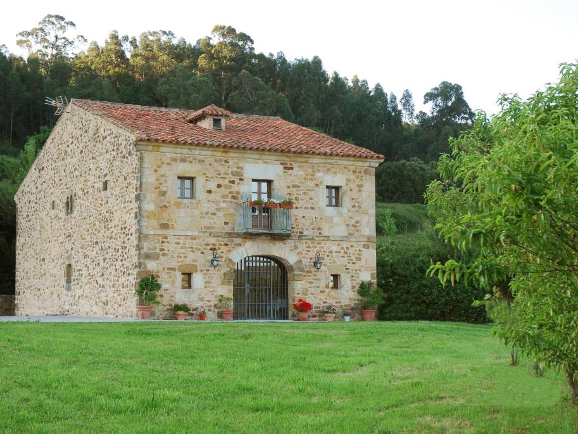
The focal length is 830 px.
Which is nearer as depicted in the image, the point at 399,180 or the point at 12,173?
the point at 12,173

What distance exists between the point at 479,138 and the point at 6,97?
51.8 m

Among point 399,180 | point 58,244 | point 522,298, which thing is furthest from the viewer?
point 399,180

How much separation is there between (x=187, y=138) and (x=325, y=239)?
5.21 meters

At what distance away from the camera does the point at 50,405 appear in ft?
32.4

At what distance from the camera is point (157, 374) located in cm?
1220

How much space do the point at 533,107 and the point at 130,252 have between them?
1679 centimetres

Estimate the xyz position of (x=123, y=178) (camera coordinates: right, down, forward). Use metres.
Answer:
(-4.85, -1.13, 24.11)

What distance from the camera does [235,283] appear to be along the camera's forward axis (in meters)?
24.4

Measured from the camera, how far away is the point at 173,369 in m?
12.8

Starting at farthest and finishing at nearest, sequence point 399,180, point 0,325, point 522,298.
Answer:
point 399,180
point 0,325
point 522,298

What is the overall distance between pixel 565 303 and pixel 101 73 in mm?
64163

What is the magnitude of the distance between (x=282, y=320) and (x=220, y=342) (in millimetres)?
7532

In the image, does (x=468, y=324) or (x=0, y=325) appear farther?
(x=468, y=324)

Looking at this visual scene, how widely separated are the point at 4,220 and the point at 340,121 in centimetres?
3744

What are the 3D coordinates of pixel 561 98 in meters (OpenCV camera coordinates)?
(2.70, -1.17, 8.20)

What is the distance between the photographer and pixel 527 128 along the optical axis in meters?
7.04

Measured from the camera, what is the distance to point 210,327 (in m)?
18.8

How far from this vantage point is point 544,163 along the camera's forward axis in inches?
253

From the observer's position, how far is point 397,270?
27005mm

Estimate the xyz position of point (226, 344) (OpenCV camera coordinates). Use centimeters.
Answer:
(-119, 243, 1569)

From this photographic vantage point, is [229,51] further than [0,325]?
Yes

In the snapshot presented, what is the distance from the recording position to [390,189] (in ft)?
209
